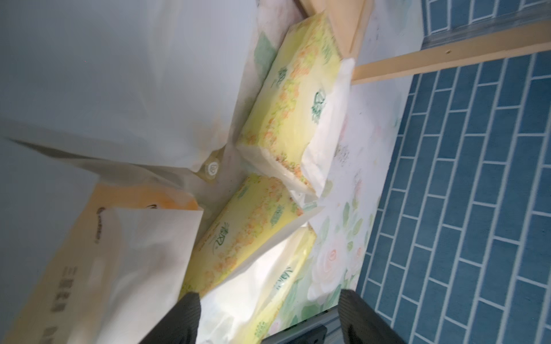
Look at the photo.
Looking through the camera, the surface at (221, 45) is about 3.9in away.
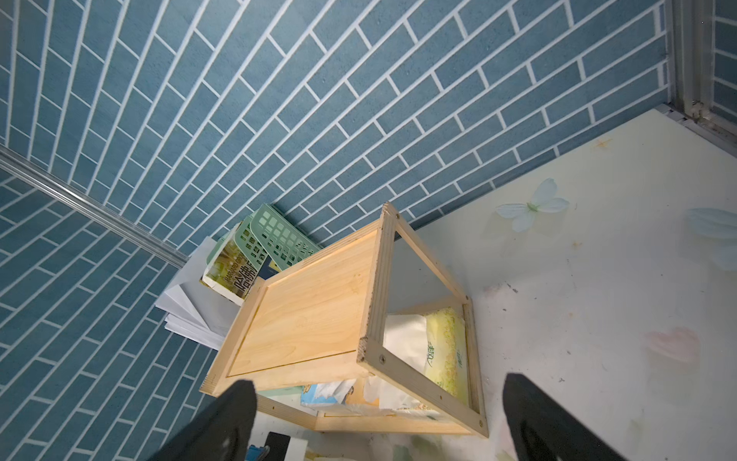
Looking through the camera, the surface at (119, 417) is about 24.8in away.
